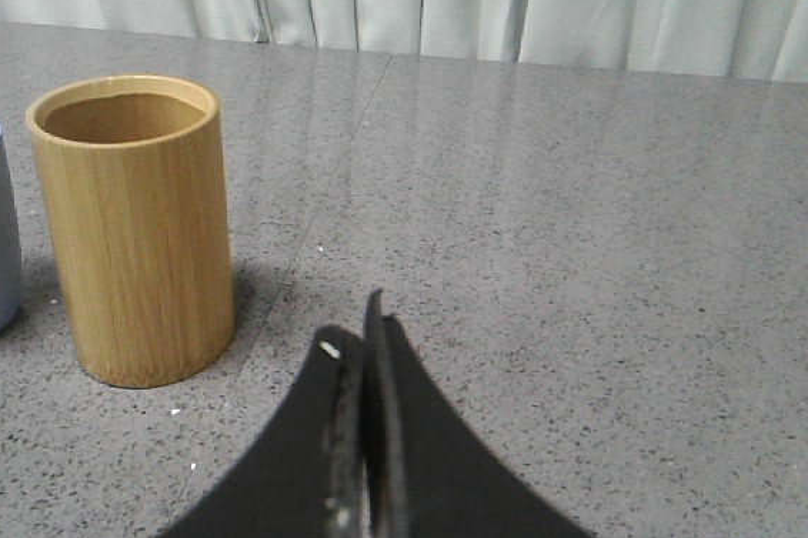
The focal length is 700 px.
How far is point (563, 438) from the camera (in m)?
0.32
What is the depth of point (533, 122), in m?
0.63
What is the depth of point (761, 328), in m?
0.38
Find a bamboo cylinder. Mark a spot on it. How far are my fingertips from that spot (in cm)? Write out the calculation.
Where the fingertips would meet: at (364, 377), depth ≈ 11.7 cm
Bamboo cylinder: at (156, 161), depth ≈ 28.8 cm
Ahead = object depth - fingertip depth = 28.8 - 11.7 = 17.1 cm
Right of the fingertips ≈ -8.1 cm
Down from the fingertips ≈ -4.1 cm
Straight-line distance = √(ahead² + right² + down²) = √(17.1² + (-8.1)² + (-4.1)²) = 19.4 cm
